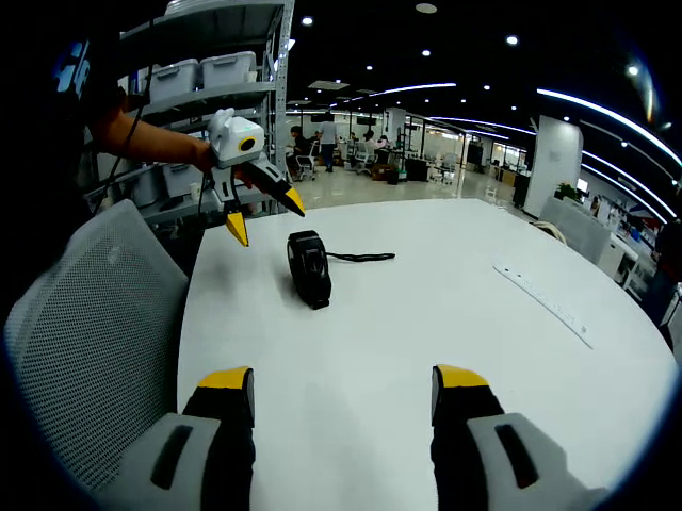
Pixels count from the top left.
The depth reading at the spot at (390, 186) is 4.30 m.
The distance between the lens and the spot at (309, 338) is 0.26 m.
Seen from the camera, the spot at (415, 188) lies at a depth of 4.26 m.
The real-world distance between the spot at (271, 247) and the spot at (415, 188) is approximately 4.39 m.
